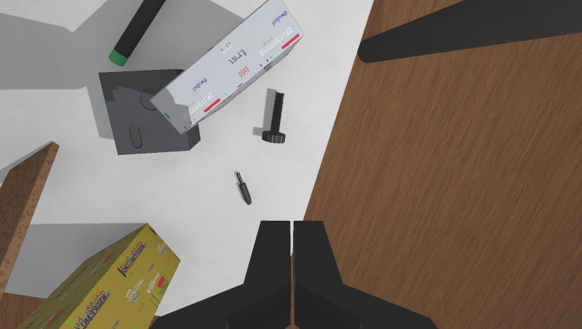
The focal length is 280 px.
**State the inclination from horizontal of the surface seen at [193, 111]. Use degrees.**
0°

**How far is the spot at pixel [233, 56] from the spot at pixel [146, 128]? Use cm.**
14.5 cm

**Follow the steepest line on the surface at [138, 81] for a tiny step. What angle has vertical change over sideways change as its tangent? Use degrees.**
0°

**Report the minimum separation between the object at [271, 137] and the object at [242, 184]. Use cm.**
4.7 cm

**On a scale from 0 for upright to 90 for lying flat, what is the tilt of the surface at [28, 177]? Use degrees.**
30°

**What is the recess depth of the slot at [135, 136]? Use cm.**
0.3 cm

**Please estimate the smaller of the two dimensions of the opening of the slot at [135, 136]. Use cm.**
0.9 cm

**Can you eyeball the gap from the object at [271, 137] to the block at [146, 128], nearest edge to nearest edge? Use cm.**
6.5 cm

